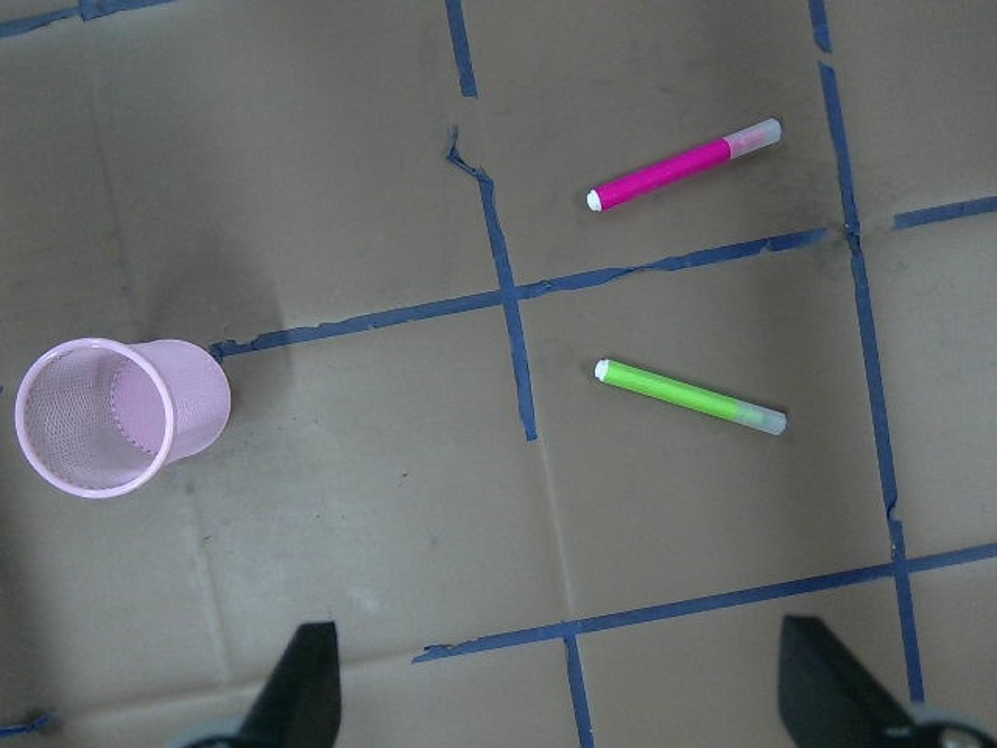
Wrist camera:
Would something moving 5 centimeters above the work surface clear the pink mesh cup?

No

